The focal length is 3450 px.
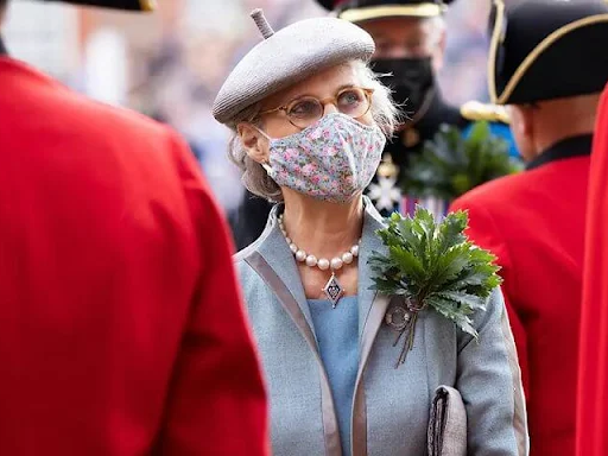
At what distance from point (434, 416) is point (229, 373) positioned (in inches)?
84.6

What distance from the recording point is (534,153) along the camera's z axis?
11412mm

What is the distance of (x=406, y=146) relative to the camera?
49.4ft

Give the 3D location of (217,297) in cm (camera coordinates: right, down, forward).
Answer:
(-15, 12, 617)

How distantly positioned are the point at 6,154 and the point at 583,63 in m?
5.54

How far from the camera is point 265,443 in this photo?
6395mm

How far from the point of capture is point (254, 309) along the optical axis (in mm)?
8766

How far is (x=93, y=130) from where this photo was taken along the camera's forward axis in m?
5.92

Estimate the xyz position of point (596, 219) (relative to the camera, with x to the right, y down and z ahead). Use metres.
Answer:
(0.64, -0.02, 7.58)

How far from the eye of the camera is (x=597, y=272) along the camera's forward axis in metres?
7.53

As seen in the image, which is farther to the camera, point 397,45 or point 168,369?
point 397,45

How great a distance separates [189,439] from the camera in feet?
20.2

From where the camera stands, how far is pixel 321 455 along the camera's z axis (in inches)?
328

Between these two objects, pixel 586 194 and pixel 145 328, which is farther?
pixel 586 194

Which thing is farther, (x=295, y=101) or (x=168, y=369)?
(x=295, y=101)

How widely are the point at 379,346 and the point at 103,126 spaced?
2.67m

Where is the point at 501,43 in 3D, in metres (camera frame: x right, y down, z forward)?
(0.67, -0.62, 11.65)

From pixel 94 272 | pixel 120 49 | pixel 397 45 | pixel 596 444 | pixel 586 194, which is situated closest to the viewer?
pixel 94 272

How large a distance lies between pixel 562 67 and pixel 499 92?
46 cm

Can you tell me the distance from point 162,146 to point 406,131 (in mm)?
9018

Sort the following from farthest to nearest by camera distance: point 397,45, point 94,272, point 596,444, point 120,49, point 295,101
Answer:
point 120,49 → point 397,45 → point 295,101 → point 596,444 → point 94,272

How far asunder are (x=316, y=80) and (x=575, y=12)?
8.86 feet

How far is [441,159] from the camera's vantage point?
1384 cm
